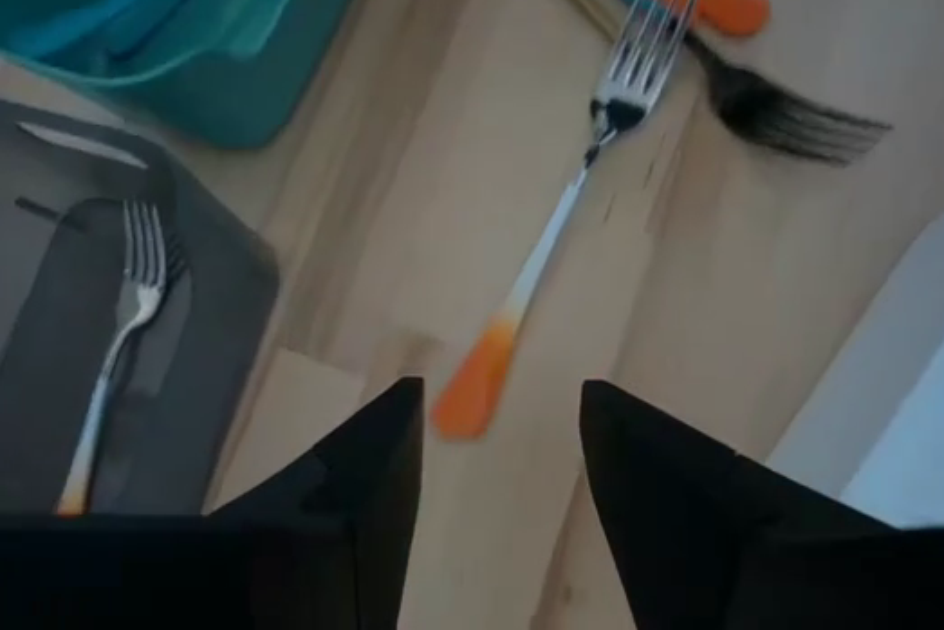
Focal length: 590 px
### How should the gripper move laterally to back off from the silver fork near (544, 250): to the right or to the left?
left

### In the image, does the gripper appear to the left of the orange-handled fork near (94, 416)? (yes/no)
No

### Tell me whether the silver fork near (544, 250) needs to go down or up in the image to reach the orange-handled fork near (94, 416).
down

